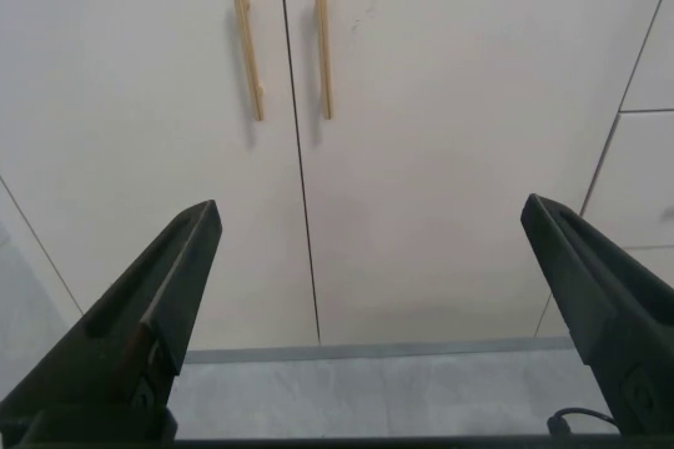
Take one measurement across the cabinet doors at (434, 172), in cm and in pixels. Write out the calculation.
Real size ≈ 39.9 cm
Endpoints: (303, 172), (593, 172)
Size in the image = 593 − 303 = 290 px
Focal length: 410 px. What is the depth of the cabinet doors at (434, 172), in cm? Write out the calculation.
Distance = focal length × real size / size in the image = 410 × 39.9 / 290 = 56.4 cm
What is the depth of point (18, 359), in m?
0.610
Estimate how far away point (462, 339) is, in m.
0.761
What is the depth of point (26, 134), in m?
0.512
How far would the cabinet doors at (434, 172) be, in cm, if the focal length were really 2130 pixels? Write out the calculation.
Distance = focal length × real size / size in the image = 2130 × 39.9 / 290 = 293.1 cm
